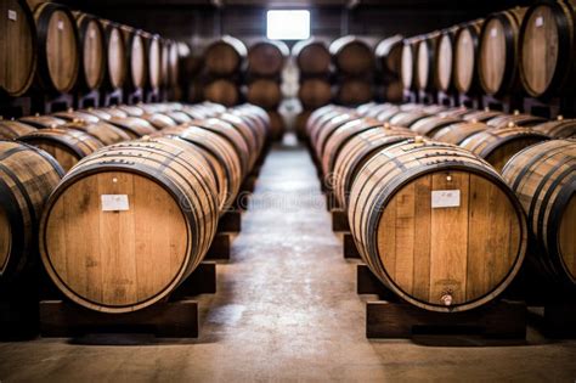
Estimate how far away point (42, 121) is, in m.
5.504
